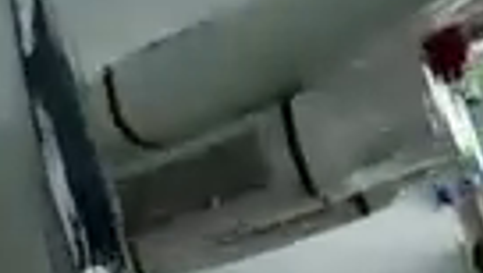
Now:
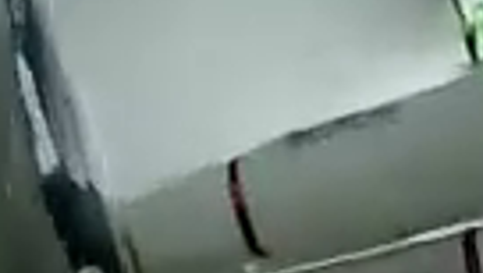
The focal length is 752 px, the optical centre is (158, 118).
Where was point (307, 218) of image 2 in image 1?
[174, 87]
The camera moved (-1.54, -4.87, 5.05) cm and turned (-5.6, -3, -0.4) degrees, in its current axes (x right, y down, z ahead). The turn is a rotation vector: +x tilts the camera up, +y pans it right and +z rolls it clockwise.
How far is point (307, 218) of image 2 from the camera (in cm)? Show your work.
In image 1: (174, 87)
Lens distortion: small
Without the rotation = (174, 87) rotated by (5.6, 3, 0.4) degrees = (214, 13)
Parallax in y = 13 − 218 = -205 px
Pixels from centre = 13 − 118 = -105 px
Depth = (focal length × move down − pixels from centre × move ahead) / parallax = (752 × (-4.87) − (-105) × 5.05) / (-205) = (-3662.24 − (-530.25)) / (-205) = -3131.99 / (-205) = 15.3 cm
